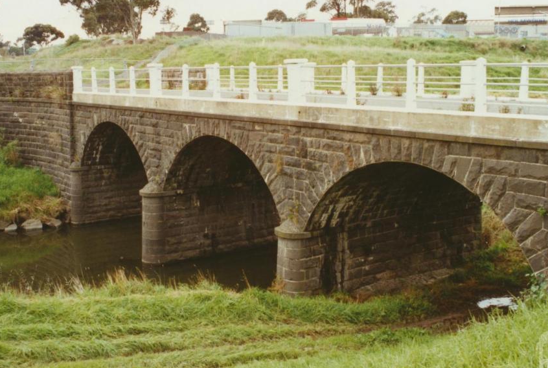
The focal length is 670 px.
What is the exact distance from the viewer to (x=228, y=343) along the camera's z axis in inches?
463

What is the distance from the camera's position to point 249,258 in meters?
22.3

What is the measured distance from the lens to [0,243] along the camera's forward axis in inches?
985

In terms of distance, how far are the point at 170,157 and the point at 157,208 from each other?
1.79 metres

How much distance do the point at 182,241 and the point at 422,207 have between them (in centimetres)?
821

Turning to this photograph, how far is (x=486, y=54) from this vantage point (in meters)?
39.1

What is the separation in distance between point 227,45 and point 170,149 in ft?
75.4

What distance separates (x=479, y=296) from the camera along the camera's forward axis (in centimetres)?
1651

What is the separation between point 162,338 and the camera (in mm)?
11744

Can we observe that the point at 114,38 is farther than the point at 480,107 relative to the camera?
Yes

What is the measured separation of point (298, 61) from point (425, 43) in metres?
28.1

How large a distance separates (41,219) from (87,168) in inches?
110

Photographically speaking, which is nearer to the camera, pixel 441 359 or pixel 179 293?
pixel 441 359

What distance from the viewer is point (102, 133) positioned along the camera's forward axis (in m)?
26.6

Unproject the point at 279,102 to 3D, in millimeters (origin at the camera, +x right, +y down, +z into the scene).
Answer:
(126, -1867, 15442)

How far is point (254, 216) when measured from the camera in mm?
23524

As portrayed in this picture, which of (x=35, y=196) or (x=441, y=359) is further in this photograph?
(x=35, y=196)

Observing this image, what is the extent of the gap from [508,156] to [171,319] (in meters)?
6.62

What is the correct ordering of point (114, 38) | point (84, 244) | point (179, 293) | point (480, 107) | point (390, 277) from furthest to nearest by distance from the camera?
point (114, 38)
point (84, 244)
point (390, 277)
point (179, 293)
point (480, 107)

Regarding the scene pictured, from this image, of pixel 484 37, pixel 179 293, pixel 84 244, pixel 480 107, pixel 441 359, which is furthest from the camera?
pixel 484 37

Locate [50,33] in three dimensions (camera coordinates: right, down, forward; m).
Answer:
(-26.46, -17.86, 79.29)

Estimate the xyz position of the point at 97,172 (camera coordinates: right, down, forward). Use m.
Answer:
(-7.34, -0.50, 27.95)

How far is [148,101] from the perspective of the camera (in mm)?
21500
